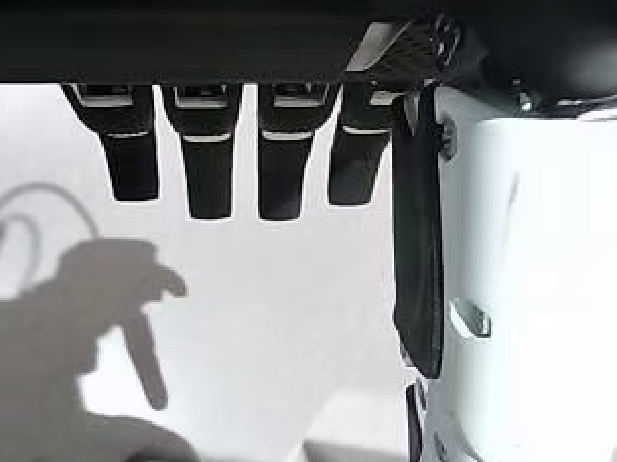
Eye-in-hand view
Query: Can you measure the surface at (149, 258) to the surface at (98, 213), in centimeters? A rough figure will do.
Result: roughly 6 cm
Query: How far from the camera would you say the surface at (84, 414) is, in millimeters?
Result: About 582 mm from the camera.
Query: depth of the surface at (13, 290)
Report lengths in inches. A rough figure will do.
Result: I'd say 23 in.
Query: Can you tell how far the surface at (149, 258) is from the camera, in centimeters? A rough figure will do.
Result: I'd say 62 cm.
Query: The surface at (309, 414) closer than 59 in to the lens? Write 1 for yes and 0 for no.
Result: 1
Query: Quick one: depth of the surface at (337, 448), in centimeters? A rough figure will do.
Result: About 64 cm from the camera.
